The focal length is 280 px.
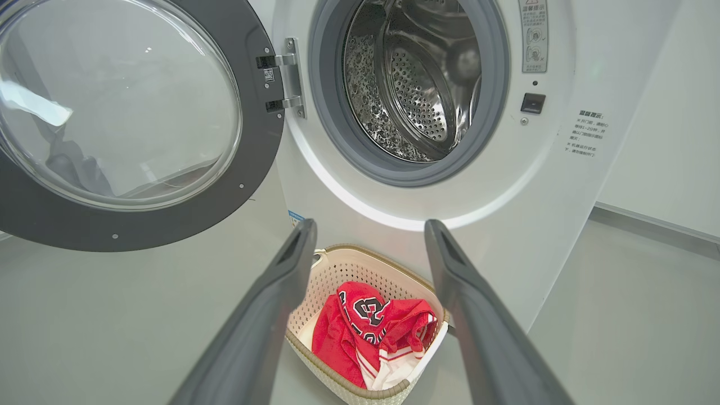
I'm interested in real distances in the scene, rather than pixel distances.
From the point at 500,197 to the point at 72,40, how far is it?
535mm

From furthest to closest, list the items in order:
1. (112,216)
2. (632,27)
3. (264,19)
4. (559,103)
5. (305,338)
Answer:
1. (305,338)
2. (264,19)
3. (112,216)
4. (559,103)
5. (632,27)

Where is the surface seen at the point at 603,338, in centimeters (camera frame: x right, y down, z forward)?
(49.4, 23.2, 53.9)

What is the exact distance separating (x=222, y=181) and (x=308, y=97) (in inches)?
8.33

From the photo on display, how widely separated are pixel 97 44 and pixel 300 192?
0.381m

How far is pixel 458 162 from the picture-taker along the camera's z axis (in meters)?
0.382

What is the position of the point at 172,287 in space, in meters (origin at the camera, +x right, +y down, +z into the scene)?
(-0.467, 0.157, 0.679)

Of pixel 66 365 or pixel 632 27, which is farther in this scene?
pixel 66 365

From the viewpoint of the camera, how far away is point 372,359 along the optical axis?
0.467 metres

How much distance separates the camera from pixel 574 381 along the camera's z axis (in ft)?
1.566

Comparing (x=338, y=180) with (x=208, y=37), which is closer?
(x=208, y=37)

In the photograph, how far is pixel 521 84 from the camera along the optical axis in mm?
299

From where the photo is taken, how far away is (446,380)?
49.0 cm

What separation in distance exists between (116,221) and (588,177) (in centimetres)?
59.0

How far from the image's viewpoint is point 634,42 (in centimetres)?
22.1

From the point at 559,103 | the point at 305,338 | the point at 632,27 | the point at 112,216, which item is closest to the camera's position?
the point at 632,27

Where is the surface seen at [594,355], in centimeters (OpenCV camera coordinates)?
(45.3, 25.3, 51.4)

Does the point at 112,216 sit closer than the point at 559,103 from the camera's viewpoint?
No

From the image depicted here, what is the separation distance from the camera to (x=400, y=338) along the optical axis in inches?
19.24

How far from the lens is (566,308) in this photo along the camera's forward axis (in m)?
0.604

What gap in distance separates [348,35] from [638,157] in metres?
0.814

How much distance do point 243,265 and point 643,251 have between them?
1.107 meters

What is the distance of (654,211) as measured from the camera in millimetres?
731
